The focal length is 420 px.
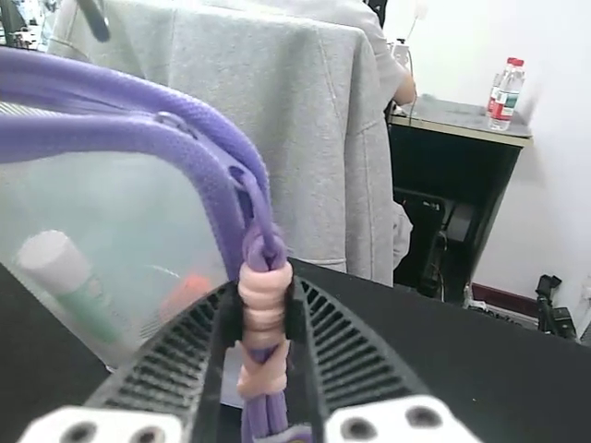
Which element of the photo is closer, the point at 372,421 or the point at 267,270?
the point at 372,421

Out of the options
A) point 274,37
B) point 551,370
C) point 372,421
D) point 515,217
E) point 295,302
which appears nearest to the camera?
point 372,421

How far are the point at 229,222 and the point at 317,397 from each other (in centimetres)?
6.0

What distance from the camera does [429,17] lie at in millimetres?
1569

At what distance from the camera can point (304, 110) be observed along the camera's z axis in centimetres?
48.6

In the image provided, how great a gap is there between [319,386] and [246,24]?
463mm

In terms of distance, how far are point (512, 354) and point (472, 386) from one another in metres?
0.053

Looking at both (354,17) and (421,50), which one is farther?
(421,50)

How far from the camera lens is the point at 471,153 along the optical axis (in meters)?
1.437

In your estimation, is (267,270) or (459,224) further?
(459,224)

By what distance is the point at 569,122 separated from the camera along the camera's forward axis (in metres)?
1.315

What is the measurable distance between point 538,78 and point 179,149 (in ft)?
5.176

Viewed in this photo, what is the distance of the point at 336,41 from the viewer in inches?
18.31

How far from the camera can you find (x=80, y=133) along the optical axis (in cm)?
11.2

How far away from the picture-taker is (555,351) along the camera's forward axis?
32.4 centimetres

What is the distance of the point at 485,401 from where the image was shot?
0.911 feet

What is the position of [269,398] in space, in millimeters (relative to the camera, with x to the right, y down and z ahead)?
(-7, 59, 137)

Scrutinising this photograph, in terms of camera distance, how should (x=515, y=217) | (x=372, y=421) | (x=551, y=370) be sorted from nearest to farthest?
1. (x=372, y=421)
2. (x=551, y=370)
3. (x=515, y=217)

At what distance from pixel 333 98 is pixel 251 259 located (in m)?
0.382

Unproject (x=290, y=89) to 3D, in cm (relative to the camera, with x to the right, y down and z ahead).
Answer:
(0.0, -14.9, 48.3)

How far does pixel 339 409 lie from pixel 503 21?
1684 mm

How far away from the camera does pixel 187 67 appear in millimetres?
492

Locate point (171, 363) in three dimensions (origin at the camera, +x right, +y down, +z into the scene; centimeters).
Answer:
(-2.7, 3.2, 9.4)
